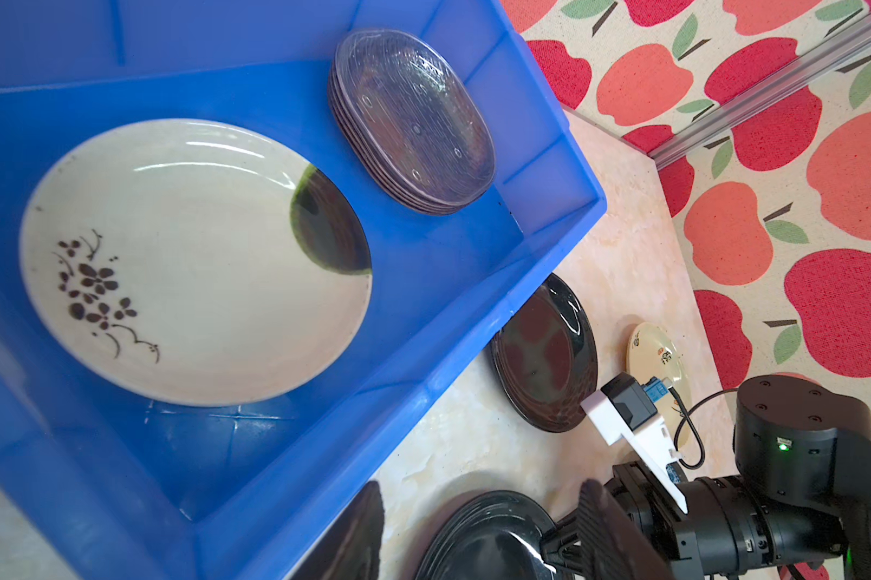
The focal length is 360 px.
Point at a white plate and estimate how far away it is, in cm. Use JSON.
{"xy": [196, 258], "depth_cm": 19.8}
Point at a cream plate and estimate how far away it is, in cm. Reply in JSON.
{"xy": [652, 345], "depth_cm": 50.6}
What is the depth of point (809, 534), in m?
0.247
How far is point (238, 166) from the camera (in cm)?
21.7
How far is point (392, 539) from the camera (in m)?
0.233
